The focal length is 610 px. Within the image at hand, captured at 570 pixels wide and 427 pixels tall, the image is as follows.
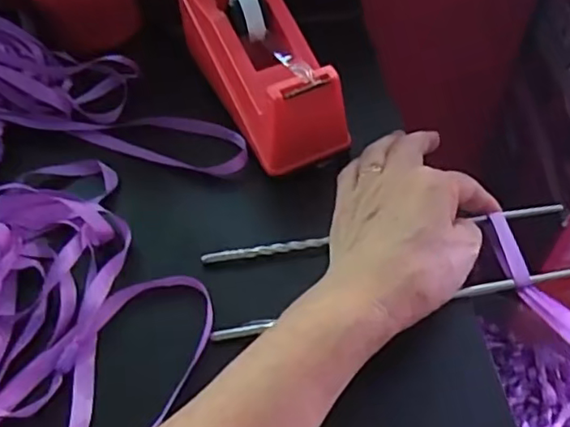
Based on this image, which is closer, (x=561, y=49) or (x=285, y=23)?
(x=285, y=23)

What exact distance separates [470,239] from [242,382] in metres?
0.14

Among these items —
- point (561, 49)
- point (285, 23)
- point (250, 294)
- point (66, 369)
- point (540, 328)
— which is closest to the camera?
point (66, 369)

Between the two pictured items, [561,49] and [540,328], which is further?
[540,328]

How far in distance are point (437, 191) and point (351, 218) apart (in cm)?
5.1

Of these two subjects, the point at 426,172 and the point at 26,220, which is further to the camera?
the point at 26,220

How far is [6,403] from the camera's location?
31.7 cm

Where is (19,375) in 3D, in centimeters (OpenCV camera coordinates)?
(-13.5, 8.3, 32.8)

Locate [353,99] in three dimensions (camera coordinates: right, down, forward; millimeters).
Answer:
(69, -113, 600)

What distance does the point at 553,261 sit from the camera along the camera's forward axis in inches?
25.21

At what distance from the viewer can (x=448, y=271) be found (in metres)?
0.30

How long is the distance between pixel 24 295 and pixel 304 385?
0.19m

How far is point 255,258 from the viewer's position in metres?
0.36

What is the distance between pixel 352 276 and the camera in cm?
29.2

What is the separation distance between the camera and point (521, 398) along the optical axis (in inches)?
26.57

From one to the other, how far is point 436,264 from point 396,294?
0.092 feet

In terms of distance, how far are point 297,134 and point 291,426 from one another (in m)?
0.18

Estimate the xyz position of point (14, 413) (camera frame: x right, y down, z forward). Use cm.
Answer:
(-13.0, 9.7, 31.2)

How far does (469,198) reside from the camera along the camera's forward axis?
35.5 cm

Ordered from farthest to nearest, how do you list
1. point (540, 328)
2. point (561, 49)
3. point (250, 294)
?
1. point (540, 328)
2. point (561, 49)
3. point (250, 294)

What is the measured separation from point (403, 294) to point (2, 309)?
22.0cm

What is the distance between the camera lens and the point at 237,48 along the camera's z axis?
0.39 metres

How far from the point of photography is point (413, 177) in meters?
0.33
